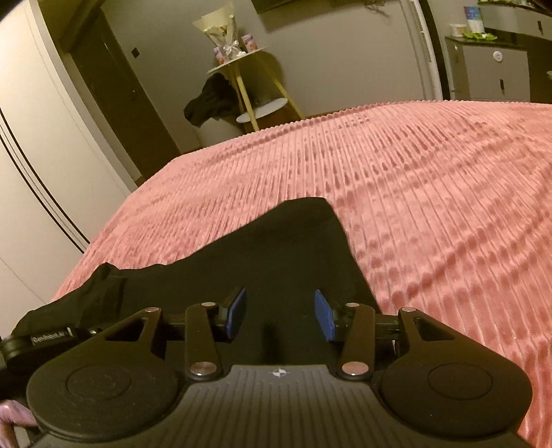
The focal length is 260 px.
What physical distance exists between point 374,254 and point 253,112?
168.0 centimetres

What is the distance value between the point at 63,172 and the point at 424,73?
217.7 cm

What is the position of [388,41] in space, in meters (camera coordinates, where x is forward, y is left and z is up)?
(1.189, -0.699, 1.224)

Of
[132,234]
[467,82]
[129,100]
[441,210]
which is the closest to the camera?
[441,210]

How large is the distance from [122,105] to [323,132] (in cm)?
282.8

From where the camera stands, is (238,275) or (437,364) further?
(238,275)

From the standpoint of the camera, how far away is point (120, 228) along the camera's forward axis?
507 mm

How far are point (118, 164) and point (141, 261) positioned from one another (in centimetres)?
127.2

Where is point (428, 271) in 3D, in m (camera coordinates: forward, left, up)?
(0.179, -0.119, -0.030)

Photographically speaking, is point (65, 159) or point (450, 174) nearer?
point (450, 174)

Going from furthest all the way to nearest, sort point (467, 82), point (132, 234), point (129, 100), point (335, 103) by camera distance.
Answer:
point (129, 100), point (335, 103), point (467, 82), point (132, 234)

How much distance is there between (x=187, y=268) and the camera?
10.32 inches

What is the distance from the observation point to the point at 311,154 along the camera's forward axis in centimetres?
38.2

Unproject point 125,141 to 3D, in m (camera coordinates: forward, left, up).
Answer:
(2.607, 1.868, 1.128)

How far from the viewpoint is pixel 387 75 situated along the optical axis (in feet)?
4.473

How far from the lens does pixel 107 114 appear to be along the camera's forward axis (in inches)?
92.77

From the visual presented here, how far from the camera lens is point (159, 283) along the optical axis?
0.853 feet

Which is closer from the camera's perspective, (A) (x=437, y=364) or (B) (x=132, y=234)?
(A) (x=437, y=364)

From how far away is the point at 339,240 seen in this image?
0.226 metres

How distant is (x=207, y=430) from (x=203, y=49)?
7.378 feet

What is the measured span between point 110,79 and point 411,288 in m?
3.134

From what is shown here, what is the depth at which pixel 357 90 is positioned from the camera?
4.994 feet

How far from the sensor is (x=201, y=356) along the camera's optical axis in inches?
2.45
